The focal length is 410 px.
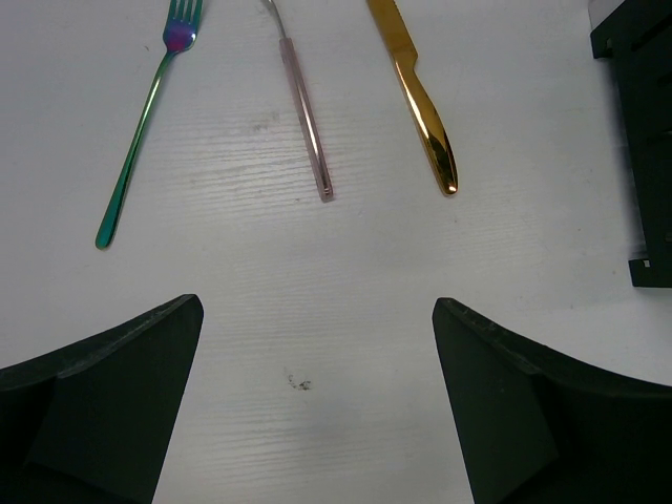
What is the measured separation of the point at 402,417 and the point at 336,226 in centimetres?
14.0

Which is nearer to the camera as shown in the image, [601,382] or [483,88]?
[601,382]

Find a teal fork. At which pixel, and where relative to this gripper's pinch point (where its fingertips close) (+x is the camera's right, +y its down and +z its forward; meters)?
(137,142), offset (-0.134, -0.100, 0.142)

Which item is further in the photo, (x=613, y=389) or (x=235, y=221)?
(x=235, y=221)

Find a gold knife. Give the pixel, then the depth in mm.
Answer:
(420,105), 290 mm

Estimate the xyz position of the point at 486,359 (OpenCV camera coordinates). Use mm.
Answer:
(38, 25, 101)

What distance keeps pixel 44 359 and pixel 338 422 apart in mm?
225

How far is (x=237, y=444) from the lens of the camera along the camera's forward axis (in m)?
0.282

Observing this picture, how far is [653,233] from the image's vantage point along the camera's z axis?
10.25 inches

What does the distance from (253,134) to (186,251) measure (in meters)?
0.096

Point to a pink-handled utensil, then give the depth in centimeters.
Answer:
(307, 116), 29.0 centimeters

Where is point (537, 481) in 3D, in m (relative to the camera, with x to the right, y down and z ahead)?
(0.039, 0.042, 0.076)

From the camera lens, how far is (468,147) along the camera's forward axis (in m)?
0.291

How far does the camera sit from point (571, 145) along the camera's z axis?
11.44 inches

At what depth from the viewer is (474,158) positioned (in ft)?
0.954

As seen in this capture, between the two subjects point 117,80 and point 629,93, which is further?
point 117,80

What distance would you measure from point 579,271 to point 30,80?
417mm

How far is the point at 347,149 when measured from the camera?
0.292 m

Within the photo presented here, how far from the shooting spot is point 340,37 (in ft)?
0.971

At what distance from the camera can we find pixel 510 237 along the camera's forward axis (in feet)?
0.943
